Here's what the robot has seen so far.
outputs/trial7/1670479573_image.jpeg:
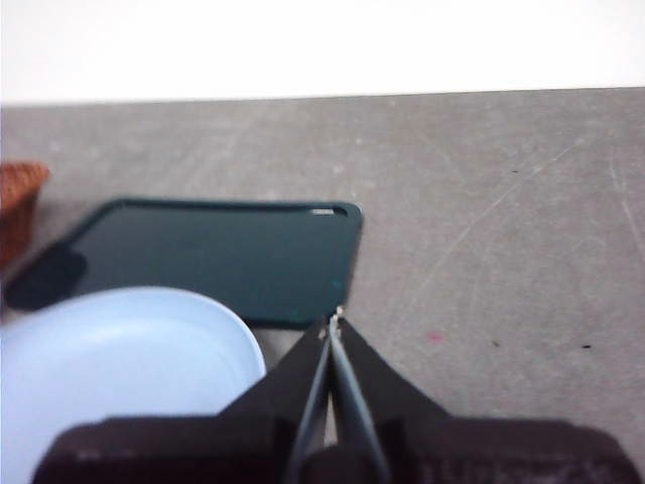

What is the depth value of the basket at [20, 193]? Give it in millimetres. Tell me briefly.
Somewhere near 377 millimetres.
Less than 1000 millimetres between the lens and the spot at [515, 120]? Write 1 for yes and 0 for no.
1
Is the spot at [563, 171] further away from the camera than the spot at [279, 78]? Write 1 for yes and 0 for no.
0
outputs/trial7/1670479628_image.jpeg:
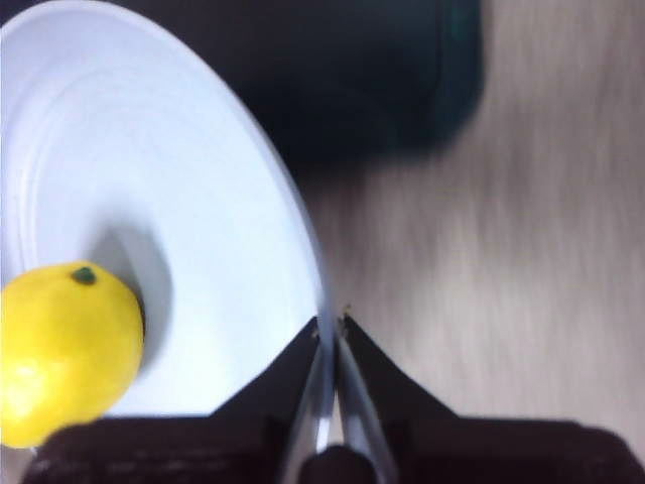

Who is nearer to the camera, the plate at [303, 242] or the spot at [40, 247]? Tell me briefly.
Closer: the plate at [303, 242]
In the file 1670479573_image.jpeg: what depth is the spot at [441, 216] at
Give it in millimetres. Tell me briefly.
About 417 millimetres.
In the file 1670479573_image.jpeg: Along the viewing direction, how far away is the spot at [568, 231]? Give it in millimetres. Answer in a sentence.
The camera is 381 millimetres from the spot at [568, 231].
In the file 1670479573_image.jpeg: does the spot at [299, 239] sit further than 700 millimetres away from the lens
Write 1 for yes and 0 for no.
0
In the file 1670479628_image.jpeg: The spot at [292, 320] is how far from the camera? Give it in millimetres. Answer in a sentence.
I'd say 150 millimetres.
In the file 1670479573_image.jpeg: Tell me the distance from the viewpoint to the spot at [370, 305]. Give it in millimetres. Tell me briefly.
Roughly 327 millimetres.
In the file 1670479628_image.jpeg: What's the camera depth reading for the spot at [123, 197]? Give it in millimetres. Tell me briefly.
179 millimetres or so.
